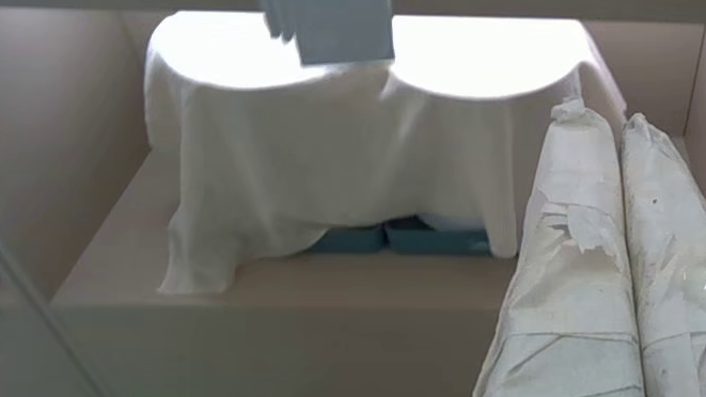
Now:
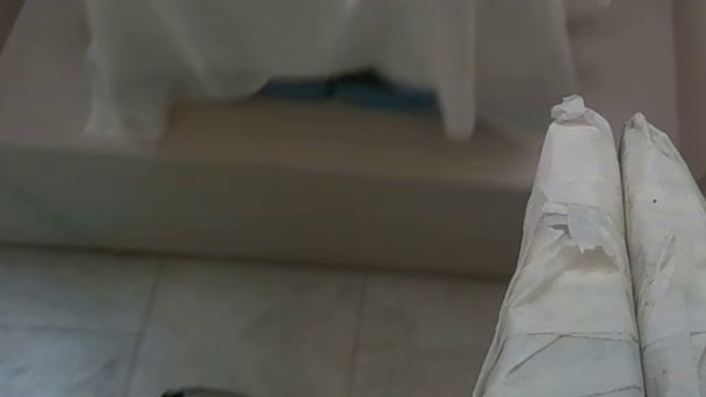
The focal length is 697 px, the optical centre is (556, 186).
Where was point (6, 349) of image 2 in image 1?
out of view
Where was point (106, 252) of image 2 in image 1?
out of view
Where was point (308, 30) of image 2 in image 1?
[366, 168]
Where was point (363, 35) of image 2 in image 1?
[414, 166]
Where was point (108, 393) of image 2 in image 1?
out of view
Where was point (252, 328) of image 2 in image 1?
out of view
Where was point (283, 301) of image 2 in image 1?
out of view
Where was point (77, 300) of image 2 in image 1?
out of view
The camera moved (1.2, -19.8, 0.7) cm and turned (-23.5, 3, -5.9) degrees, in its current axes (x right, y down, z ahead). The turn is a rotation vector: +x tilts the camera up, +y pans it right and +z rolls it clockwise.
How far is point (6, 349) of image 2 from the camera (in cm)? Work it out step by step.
Match in image 1: out of view, so can't triangulate
Estimated depth ≈ 103.8 cm
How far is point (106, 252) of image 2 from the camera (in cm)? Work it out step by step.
Match in image 1: out of view, so can't triangulate
Estimated depth ≈ 110.2 cm
